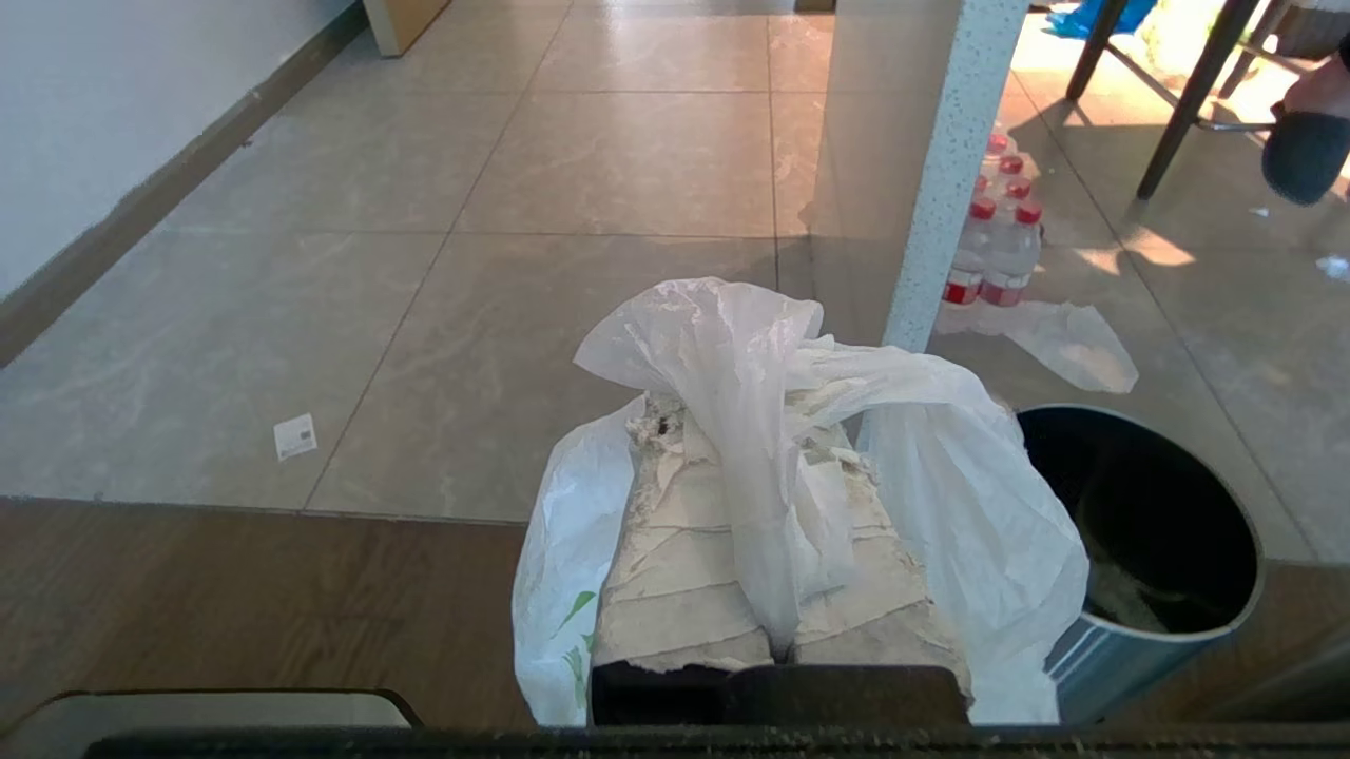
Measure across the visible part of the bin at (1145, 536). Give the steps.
Actual size ≈ 20.7 cm
Endpoints: (1132, 420), (1162, 677)
Apparent size = √((1162 - 1132)² + (677 - 420)²) = 259 px
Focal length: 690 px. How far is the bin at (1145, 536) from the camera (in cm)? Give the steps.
Distance from the camera = focal length × actual size / apparent size = 690 × 20.7 / 259 = 55.1 cm
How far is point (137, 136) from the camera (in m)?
1.337
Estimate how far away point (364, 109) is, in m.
1.715
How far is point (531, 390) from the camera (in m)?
1.025
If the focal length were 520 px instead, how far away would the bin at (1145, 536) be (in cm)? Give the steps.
Distance from the camera = focal length × actual size / apparent size = 520 × 20.7 / 259 = 41.6 cm
